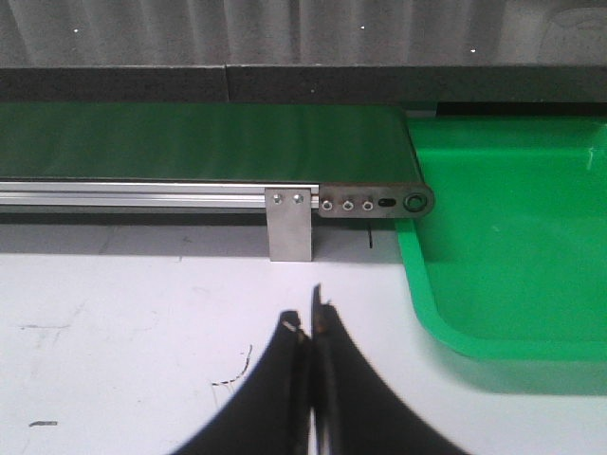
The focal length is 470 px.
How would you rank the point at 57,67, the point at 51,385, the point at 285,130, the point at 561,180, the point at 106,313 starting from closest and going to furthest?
the point at 51,385
the point at 106,313
the point at 285,130
the point at 561,180
the point at 57,67

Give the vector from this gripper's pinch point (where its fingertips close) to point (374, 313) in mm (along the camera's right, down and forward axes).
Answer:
(48, 35, 207)

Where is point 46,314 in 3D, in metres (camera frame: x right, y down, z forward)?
(-0.176, 0.068, 0.327)

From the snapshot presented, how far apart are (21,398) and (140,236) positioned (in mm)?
157

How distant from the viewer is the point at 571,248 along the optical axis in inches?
14.63

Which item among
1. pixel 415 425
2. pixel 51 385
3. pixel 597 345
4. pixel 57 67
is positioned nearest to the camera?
pixel 415 425

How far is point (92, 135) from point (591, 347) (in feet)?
1.286

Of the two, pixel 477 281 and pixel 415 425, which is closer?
pixel 415 425

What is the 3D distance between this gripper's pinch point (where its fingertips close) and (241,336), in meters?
0.203

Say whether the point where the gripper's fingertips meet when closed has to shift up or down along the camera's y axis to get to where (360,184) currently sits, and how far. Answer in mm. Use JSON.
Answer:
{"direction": "up", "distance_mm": 55}

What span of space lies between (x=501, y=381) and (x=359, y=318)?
0.092 m

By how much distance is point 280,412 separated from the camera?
0.071 meters

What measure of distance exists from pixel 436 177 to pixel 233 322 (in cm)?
26.5

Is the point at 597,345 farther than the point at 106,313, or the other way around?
the point at 106,313

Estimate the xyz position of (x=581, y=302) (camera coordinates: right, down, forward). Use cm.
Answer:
(19.3, 5.9, 32.4)

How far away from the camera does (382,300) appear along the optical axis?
0.334m

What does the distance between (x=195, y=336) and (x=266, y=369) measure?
24.0cm

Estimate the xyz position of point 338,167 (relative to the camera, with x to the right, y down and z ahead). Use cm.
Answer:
(2.8, -3.7, 35.0)

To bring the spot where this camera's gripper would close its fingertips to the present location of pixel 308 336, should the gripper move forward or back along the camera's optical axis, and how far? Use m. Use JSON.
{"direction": "back", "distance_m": 0.018}

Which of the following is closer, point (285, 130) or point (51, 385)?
point (51, 385)

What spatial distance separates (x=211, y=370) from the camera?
0.288 meters

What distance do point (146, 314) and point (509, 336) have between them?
0.798ft

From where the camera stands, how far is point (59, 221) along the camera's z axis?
1.383 feet

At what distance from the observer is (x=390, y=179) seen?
13.12 inches

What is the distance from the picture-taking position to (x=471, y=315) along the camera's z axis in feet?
1.042

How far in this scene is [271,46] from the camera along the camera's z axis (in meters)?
0.544

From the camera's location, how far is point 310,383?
97 mm
